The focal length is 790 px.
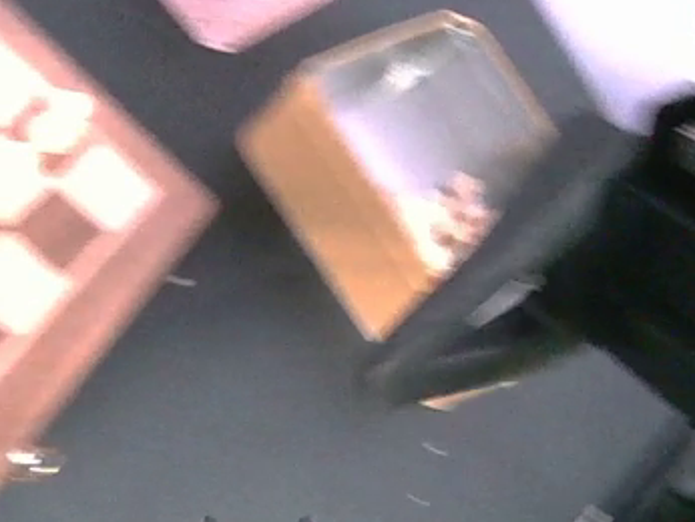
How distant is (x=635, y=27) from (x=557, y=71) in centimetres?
9.7

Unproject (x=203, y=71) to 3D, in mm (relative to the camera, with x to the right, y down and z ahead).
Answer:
(-78, -102, 421)

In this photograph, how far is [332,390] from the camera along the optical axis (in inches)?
15.14

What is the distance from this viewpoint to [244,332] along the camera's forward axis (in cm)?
36.4

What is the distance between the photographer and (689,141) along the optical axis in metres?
0.189

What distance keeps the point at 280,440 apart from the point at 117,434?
0.262 feet

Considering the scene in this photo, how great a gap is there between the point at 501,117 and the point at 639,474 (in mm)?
248

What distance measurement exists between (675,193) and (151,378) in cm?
21.3

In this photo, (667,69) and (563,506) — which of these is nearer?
(563,506)

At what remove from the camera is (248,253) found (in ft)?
1.269

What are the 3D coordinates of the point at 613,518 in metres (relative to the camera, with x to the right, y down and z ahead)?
(0.159, 0.156, 0.487)

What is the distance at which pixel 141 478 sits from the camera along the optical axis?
11.78 inches

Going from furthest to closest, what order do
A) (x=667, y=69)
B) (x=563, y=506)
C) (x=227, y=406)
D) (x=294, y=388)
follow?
1. (x=667, y=69)
2. (x=563, y=506)
3. (x=294, y=388)
4. (x=227, y=406)

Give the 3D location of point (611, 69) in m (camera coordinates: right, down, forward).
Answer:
(0.241, -0.176, 0.765)

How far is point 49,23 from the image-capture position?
0.366 meters

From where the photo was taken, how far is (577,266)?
0.192 meters

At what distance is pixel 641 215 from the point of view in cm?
19.4

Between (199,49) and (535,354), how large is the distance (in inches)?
11.48

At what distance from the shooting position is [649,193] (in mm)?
192

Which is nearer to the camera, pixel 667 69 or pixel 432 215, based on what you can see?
pixel 432 215

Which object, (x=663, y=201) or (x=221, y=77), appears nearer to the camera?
(x=663, y=201)

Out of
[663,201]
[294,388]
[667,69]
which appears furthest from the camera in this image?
[667,69]

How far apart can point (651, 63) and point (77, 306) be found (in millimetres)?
620
